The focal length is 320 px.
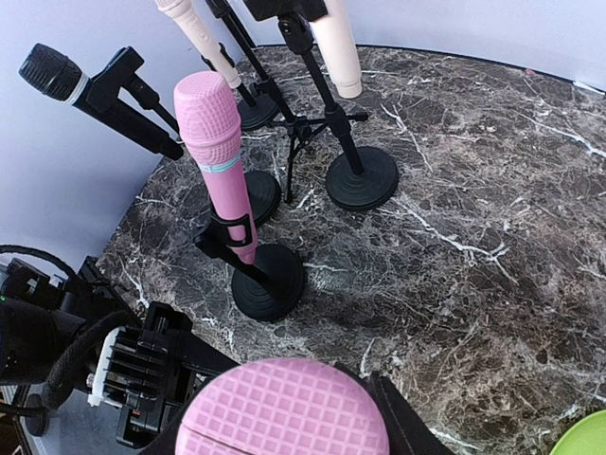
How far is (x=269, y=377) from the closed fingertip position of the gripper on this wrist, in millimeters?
28

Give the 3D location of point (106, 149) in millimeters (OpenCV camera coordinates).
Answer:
(-434, -182, 650)

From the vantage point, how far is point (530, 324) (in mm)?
293

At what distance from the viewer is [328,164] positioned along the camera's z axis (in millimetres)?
511

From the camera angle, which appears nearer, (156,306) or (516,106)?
(156,306)

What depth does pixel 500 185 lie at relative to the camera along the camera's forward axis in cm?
37.9

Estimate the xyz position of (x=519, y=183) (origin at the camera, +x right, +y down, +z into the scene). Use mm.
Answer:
(308, -61, 368)

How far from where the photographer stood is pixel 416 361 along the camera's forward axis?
0.33 m

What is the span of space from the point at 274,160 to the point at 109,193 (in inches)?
16.89

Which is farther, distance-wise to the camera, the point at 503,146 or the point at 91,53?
the point at 91,53

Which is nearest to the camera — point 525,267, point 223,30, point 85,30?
point 525,267

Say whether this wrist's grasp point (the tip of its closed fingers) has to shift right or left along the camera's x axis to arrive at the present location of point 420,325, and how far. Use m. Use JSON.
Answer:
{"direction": "right", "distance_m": 0.148}

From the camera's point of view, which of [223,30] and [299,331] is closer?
[299,331]

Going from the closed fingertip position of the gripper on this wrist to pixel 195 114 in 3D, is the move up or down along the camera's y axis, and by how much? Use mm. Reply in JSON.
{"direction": "up", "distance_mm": 124}

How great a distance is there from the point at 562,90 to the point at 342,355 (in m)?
0.56

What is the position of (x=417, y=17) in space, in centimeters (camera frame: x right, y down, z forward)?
(23.8, -40.7, 50.6)

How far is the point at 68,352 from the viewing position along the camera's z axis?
0.10 meters

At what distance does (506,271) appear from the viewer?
0.33m

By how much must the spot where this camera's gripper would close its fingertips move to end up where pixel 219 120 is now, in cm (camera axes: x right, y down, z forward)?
(-5.0, -12.2, 10.8)

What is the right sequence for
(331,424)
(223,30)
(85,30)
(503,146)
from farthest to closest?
(223,30), (85,30), (503,146), (331,424)

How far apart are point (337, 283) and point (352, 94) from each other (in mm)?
236

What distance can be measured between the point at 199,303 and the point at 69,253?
1.374 feet

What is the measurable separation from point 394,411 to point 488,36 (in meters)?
0.64

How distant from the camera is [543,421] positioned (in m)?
0.24

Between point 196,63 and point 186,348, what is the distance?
78.7 cm

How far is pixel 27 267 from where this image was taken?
8.10 inches

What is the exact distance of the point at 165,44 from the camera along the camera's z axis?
2.182ft
